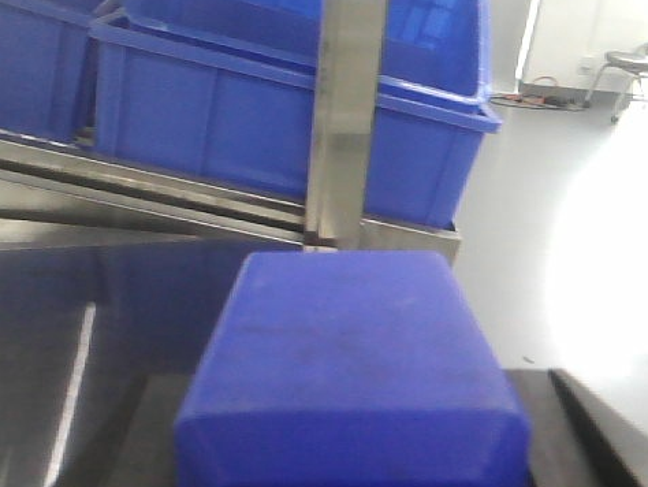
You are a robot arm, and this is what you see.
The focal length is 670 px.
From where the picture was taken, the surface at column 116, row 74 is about 75.6 cm away.
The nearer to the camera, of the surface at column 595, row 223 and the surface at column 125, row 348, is the surface at column 125, row 348.
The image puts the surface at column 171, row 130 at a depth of 78.7 cm.
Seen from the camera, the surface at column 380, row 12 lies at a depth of 64.8 cm.
